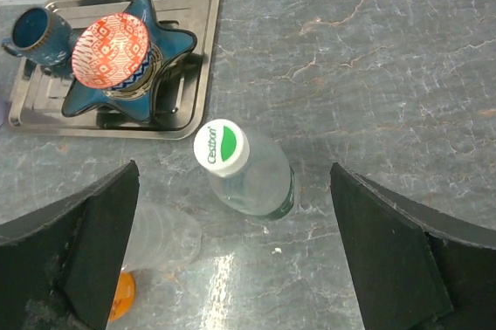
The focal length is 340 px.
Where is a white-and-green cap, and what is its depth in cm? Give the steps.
Location: (221, 147)
Edges: (201, 127), (241, 167)
Apparent span = sqrt((241 - 201)**2 + (167 - 127)**2) = 57 px
Real span ~ 3.4 cm
Distance from the camera = focal length * real span / apparent span = 340 * 3.4 / 57 = 20.3 cm
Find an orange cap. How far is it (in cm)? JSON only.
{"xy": [124, 296], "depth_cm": 39.3}
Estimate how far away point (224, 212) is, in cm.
42.0
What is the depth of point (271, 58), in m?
0.471
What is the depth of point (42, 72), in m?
0.575
